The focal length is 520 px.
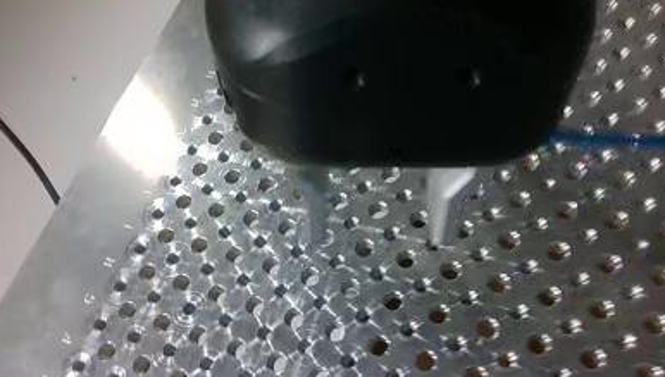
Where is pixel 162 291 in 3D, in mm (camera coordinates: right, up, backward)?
(-81, -50, -252)

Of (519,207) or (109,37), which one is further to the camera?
(109,37)

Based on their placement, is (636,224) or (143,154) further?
(143,154)

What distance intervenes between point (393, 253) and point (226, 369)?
89 mm

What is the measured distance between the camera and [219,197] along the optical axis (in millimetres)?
271

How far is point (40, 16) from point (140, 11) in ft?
0.978

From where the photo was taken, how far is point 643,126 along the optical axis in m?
0.238

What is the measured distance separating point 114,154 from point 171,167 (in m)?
0.039

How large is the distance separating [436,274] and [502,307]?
30mm

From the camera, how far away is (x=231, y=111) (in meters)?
0.299

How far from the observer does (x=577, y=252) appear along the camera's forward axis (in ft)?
0.721

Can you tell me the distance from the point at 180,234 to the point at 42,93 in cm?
125.4

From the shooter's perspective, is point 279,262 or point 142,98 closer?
point 279,262

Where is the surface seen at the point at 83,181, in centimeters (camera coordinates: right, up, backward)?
(-13.8, 0.4, -29.4)

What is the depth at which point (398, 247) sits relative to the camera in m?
0.237

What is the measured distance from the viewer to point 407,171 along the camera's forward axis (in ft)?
0.831

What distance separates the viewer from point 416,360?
214 millimetres

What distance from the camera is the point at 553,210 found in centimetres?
23.0

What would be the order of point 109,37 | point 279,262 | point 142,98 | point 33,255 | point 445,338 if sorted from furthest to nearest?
point 109,37, point 142,98, point 33,255, point 279,262, point 445,338

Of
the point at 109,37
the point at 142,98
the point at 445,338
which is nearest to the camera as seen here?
the point at 445,338

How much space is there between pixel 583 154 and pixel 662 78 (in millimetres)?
56

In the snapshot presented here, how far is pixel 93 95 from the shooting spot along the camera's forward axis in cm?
129.0

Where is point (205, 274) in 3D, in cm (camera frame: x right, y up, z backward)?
(-6.1, -4.1, -25.1)
